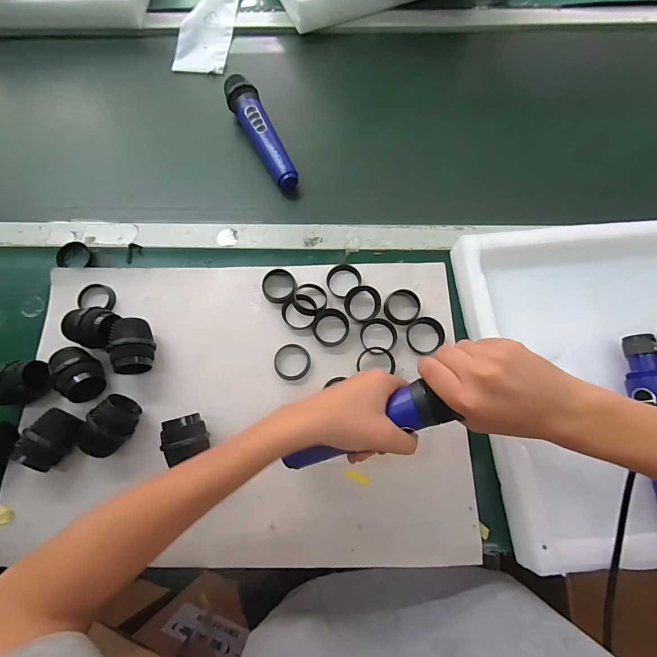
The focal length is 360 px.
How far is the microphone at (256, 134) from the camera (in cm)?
52.8
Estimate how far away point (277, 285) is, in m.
0.440
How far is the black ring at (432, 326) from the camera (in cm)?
42.2
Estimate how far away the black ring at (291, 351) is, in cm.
42.5
